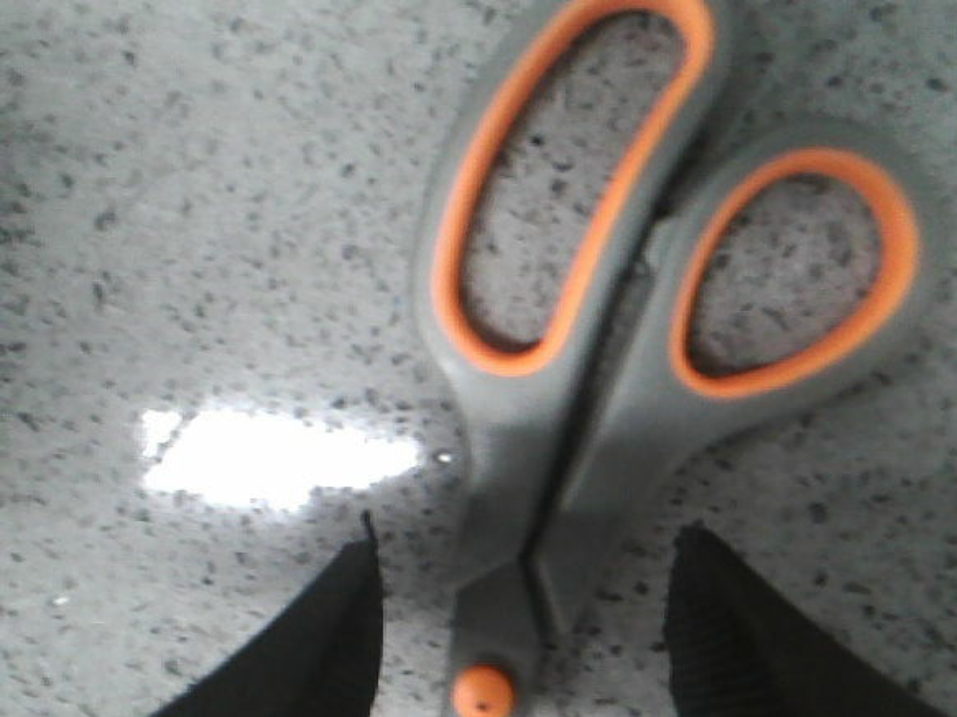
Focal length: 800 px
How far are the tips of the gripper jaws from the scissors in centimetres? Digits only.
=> 1.9
